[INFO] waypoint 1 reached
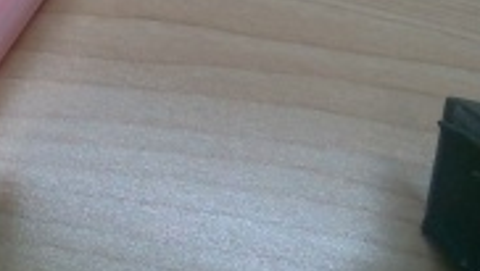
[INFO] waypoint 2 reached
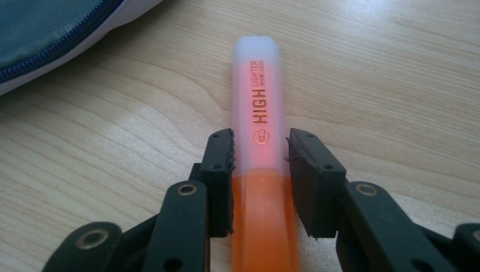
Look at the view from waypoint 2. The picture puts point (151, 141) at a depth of 4.7 in.
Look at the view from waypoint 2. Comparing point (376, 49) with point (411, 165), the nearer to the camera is point (411, 165).
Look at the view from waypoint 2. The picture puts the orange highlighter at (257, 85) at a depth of 4.2 in.
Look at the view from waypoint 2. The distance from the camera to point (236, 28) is 6.2 in.
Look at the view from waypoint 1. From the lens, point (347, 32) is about 5.0 in away.
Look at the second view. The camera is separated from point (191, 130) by 4.8 in.
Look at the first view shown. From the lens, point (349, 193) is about 4.4 in away.
